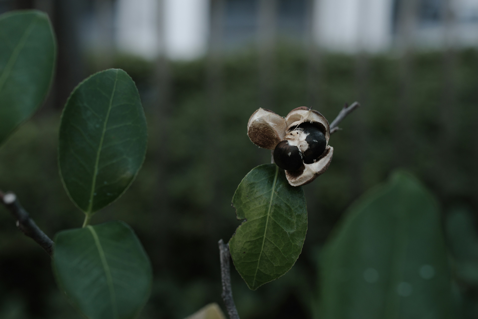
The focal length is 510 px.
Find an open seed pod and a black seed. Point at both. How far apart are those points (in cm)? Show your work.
Open seed pod: at (294, 142), depth ≈ 18.5 cm
Black seed: at (313, 142), depth ≈ 18.4 cm
Offset in the image plane ≈ 0.7 cm
Depth offset = 18.5 - 18.4 = 0.1 cm
Straight-line distance = √(offset in the image plane² + depth offset²) = √(0.7² + 0.1²) = 0.7 cm
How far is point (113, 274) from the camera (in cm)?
16.8
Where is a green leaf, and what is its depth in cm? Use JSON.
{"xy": [101, 139], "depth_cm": 18.6}
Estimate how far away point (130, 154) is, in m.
0.189
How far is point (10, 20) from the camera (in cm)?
17.9
